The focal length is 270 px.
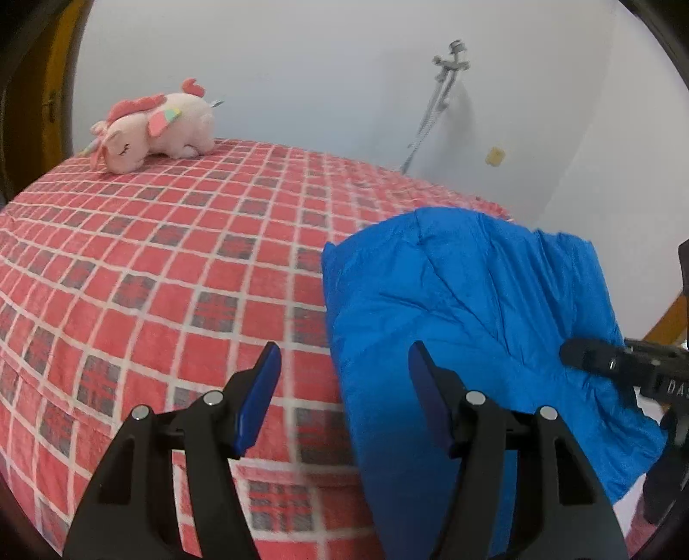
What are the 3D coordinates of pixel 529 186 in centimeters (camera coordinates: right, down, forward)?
(101.7, -53.5, 113.5)

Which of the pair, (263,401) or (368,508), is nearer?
(263,401)

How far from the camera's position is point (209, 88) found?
2.494 ft

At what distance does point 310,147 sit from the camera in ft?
3.299

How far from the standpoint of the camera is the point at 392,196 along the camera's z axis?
1.815 feet

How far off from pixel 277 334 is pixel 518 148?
4.604ft

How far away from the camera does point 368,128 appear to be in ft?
3.160

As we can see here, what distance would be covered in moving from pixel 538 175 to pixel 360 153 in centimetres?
100.8

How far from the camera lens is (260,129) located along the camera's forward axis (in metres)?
0.927

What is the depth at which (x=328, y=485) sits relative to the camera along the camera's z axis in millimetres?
139

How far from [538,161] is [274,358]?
156.0cm

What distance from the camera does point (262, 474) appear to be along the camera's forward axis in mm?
133

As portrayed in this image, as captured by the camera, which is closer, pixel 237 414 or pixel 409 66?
pixel 237 414

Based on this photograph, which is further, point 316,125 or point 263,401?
point 316,125

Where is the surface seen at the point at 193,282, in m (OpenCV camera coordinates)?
(-0.152, 0.000, 0.232)

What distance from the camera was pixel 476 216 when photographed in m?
0.240

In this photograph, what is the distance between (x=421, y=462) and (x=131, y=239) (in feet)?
1.181
